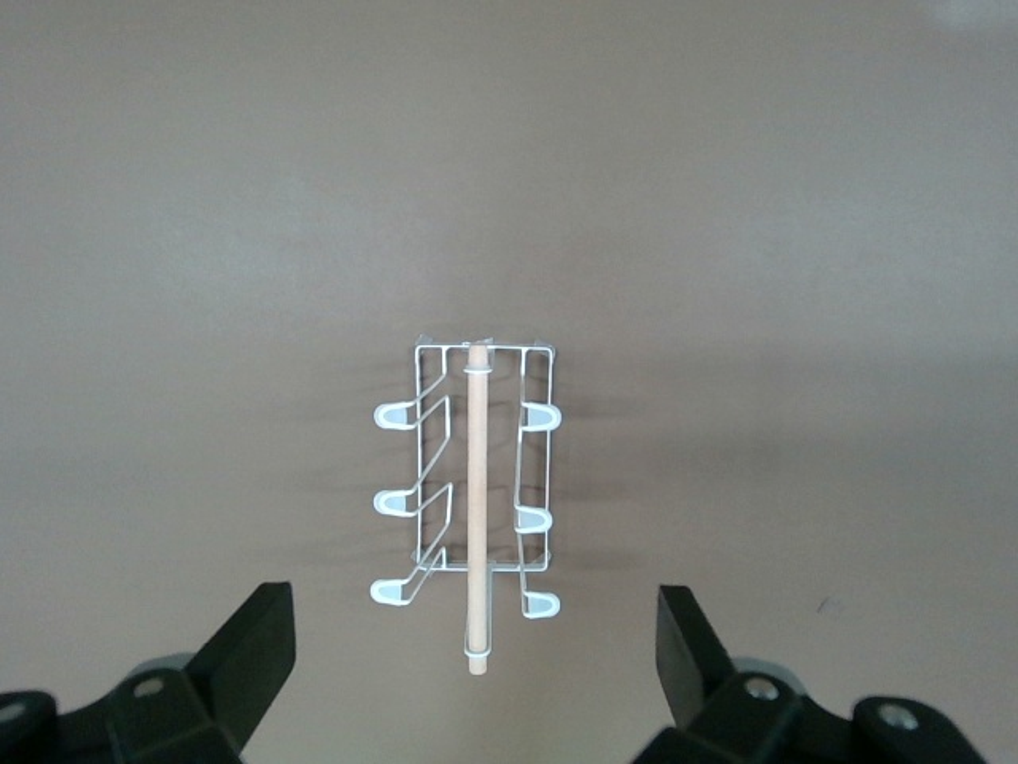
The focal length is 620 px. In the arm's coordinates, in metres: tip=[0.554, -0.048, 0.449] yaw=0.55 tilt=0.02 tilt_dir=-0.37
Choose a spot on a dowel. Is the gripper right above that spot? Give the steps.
Dowel: at (479, 366)
Where the gripper would land: (499, 405)
Error right in the image ≈ -0.010 m
Error up in the image ≈ 0.049 m
Image right, in the arm's axes = (cos(yaw), sin(yaw)) = (cos(0.55), sin(0.55)) = (0.853, 0.523)
Image up, in the arm's axes = (-sin(yaw), cos(yaw)) = (-0.523, 0.853)
Move = error right × image right + error up × image up = -0.010 × (0.853, 0.523) + 0.049 × (-0.523, 0.853) = (-0.034, 0.037) m
New position = tip + move = (0.554, -0.048) + (-0.034, 0.037) = (0.520, -0.011) m
Length of the move = √((-0.034)² + 0.037²) = 0.050 m
Lined up (within 0.02 m)? 0.050 ≥ 0.02, so no
